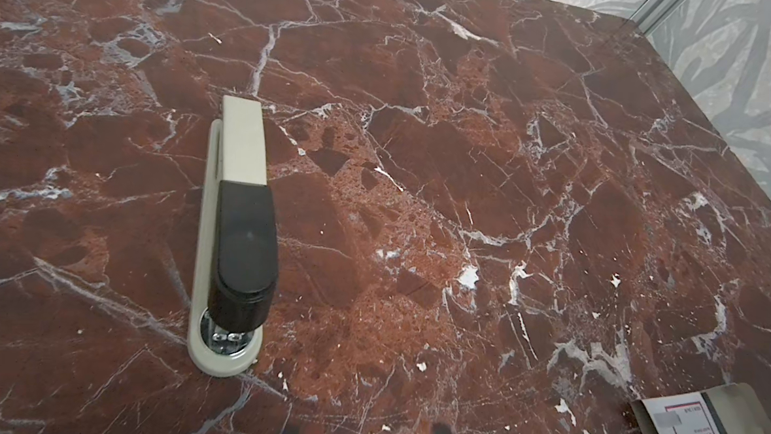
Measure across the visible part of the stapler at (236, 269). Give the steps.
Actual size ≈ 15.1 cm
Edge pixels: (225, 376), (254, 101)
Apparent size = sqrt((254 - 225)^2 + (376 - 101)^2) = 277 px
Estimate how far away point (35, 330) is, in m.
0.204
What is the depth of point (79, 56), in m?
0.287
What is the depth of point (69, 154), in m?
0.252
